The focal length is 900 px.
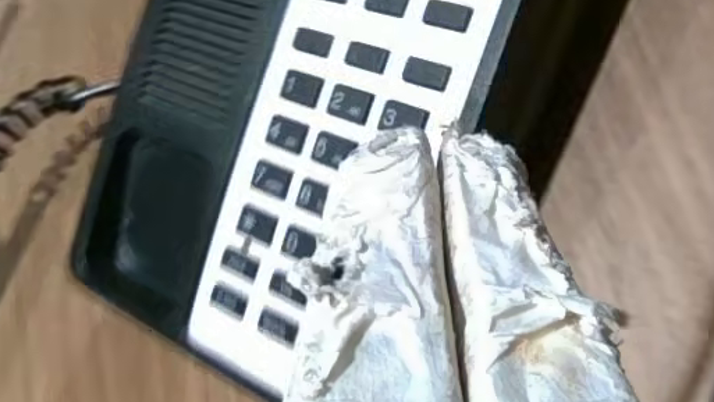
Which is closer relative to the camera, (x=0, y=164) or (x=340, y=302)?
(x=340, y=302)

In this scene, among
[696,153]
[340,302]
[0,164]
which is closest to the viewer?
[340,302]

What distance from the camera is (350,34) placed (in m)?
0.28

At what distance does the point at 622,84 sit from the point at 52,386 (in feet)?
0.83

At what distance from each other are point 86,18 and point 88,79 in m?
0.03

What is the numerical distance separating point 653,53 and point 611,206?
0.159 feet

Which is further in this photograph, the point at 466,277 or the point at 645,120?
the point at 645,120

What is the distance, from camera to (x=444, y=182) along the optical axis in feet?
0.36

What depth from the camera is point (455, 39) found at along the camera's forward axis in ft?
0.83

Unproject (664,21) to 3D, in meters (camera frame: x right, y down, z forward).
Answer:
(0.093, -0.054, 0.270)

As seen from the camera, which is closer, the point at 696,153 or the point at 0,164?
the point at 696,153

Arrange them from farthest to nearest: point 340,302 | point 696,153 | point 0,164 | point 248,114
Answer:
1. point 0,164
2. point 248,114
3. point 696,153
4. point 340,302

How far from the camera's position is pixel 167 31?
32.1 centimetres

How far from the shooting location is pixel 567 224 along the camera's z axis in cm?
26.9

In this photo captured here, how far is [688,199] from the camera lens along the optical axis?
25.2 cm

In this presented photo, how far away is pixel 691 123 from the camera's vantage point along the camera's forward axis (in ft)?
0.85

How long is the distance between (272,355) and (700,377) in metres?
0.12

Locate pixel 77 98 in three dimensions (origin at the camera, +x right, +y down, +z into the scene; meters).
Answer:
(-0.118, -0.043, 0.378)

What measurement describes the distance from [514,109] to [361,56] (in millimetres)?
49

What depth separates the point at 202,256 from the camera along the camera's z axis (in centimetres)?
30.1

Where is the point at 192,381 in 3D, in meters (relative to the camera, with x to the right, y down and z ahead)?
(-0.061, 0.067, 0.331)

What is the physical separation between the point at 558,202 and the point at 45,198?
0.24 meters

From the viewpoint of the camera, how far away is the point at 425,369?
84 millimetres
